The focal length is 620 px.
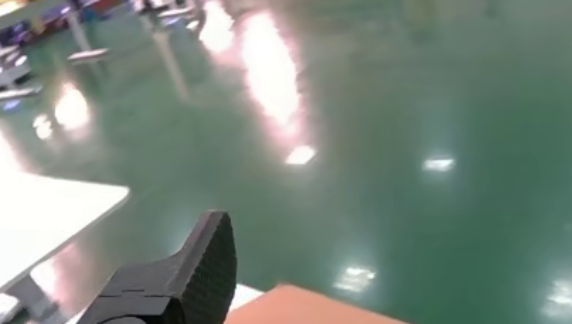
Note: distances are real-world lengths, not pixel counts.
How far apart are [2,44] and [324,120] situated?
4.064 metres

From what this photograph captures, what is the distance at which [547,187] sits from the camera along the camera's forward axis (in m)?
2.186

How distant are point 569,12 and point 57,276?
316.9cm

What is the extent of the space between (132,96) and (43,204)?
293.9 cm

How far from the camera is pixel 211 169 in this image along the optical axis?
10.426 feet

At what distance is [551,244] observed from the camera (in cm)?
191.3

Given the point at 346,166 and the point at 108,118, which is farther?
the point at 108,118

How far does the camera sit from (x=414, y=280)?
1973 millimetres

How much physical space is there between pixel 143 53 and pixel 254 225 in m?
3.209

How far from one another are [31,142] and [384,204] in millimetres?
2725

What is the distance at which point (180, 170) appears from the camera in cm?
326.5

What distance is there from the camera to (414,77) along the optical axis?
135.72 inches

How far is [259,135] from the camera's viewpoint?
3352 millimetres

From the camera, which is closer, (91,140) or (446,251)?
(446,251)

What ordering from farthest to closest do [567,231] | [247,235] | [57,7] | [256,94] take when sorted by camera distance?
[57,7], [256,94], [247,235], [567,231]

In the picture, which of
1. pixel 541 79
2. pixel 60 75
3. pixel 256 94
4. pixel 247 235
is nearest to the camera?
pixel 247 235

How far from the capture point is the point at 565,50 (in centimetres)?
319.5

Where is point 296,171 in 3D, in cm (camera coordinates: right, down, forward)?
(5.8, 4.7, 287.6)

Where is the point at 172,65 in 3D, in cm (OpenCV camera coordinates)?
(-83.0, -71.8, 488.7)

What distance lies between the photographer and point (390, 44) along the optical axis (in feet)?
13.176

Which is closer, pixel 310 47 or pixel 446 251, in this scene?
pixel 446 251

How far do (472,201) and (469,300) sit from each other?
1.794ft

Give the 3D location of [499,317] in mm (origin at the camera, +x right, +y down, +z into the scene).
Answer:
(621, 455, 1714)
